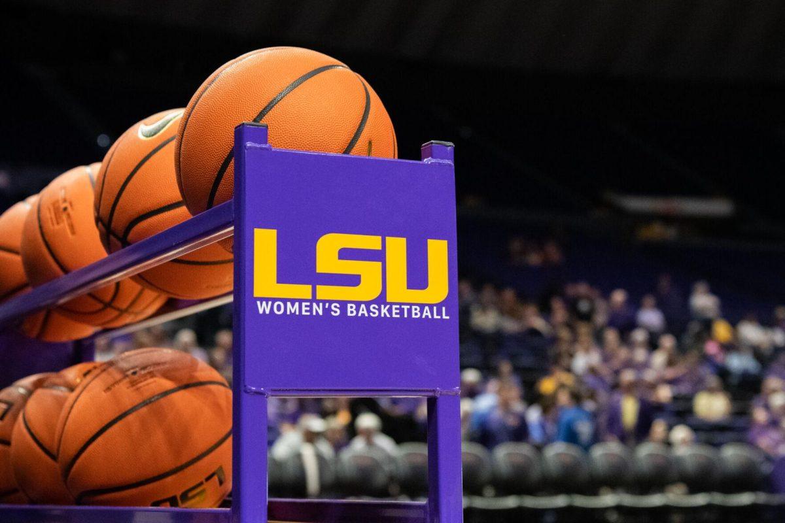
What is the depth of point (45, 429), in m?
2.848
